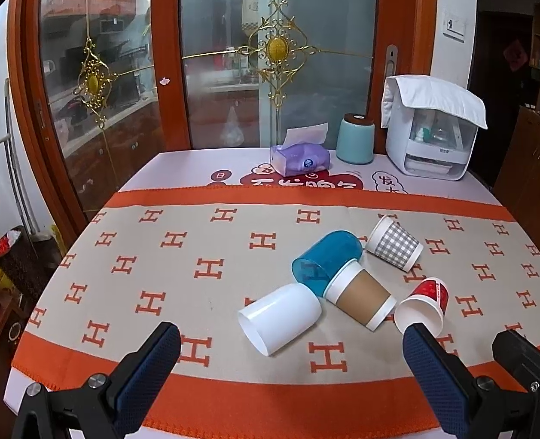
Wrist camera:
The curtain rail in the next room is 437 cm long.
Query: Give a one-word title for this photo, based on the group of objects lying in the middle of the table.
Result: Cups
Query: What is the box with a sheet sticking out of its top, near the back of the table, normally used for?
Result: Dispensing tissues
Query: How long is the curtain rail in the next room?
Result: The curtain rail in the next room is 437 cm long.
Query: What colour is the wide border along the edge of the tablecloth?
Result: The border is orange-red.
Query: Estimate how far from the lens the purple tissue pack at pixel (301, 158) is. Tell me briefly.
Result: The purple tissue pack at pixel (301, 158) sits 66.5 centimetres from the camera.
